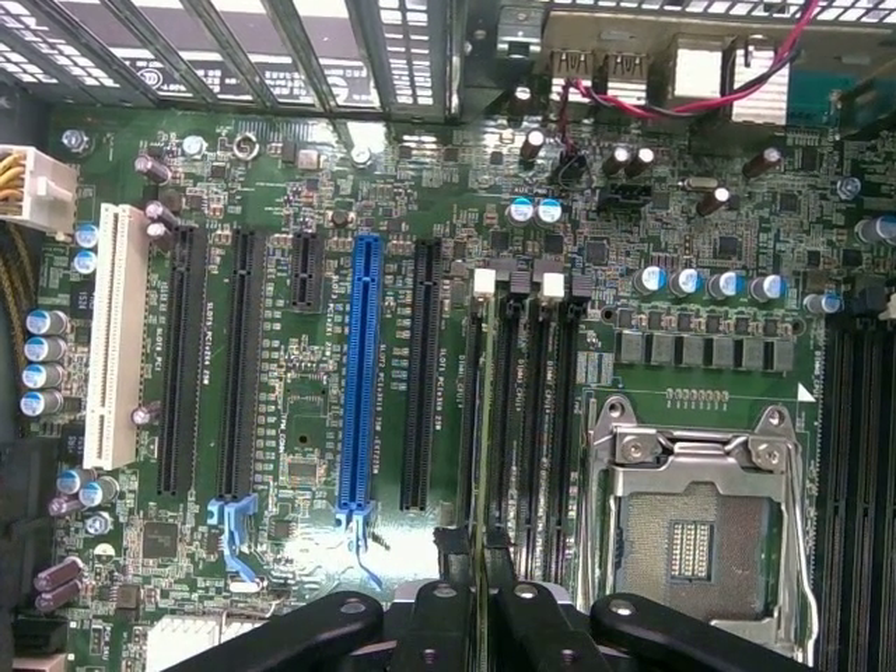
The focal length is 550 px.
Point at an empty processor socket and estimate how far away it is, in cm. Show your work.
Position in the image: (695, 527)
Edges: (609, 527), (791, 519)
Size in the image = sqrt((791 - 609)**2 + (527 - 519)**2) = 182 px
Physical size ~ 6.2 cm
Depth = focal length * physical size / size in the image = 550 * 6.2 / 182 = 18.7 cm
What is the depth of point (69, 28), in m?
0.146
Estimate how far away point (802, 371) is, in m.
0.190
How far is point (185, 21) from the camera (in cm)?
14.0
